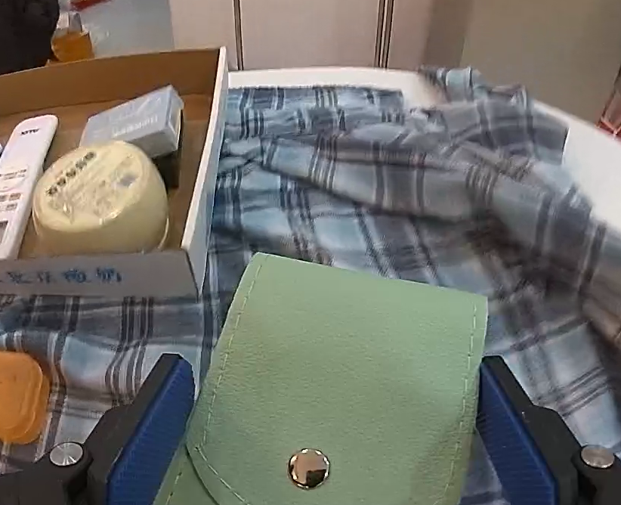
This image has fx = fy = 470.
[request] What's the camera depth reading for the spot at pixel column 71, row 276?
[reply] 8.2in
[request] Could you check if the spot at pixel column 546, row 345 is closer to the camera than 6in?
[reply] No
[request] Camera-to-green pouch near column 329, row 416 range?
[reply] 4.2in
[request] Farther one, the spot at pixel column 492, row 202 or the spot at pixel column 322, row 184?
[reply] The spot at pixel column 322, row 184
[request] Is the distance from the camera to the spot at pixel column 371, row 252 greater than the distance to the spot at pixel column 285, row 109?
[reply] No
